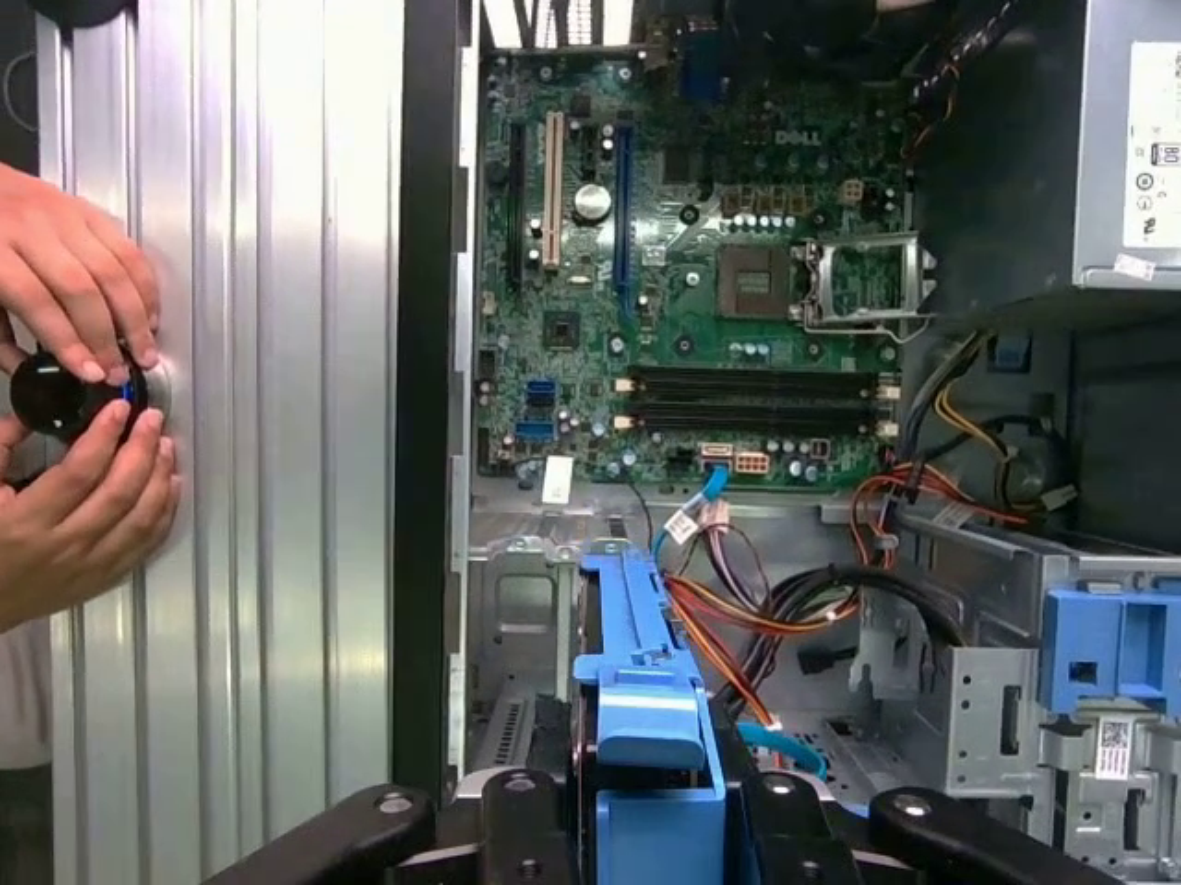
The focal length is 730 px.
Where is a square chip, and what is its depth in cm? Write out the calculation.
Position in the image: (751, 271)
Edge pixels: (754, 247), (754, 318)
Span in the image = 318 - 247 = 71 px
True span ~ 4.0 cm
Depth = focal length * true span / span in the image = 730 * 4.0 / 71 = 41.1 cm
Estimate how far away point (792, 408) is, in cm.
41.9
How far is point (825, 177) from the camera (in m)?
0.417
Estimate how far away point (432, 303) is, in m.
0.267
